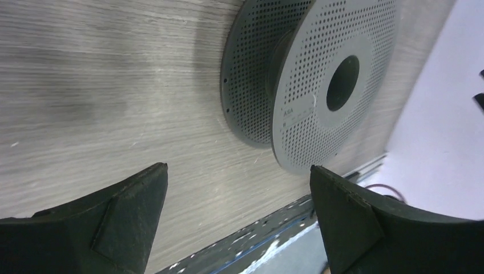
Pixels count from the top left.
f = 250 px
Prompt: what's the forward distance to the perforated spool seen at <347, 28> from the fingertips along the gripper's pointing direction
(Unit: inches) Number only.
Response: 4.3

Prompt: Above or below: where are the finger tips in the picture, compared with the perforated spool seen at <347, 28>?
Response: below

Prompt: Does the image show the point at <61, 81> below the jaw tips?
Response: no

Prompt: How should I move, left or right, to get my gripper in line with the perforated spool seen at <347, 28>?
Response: right

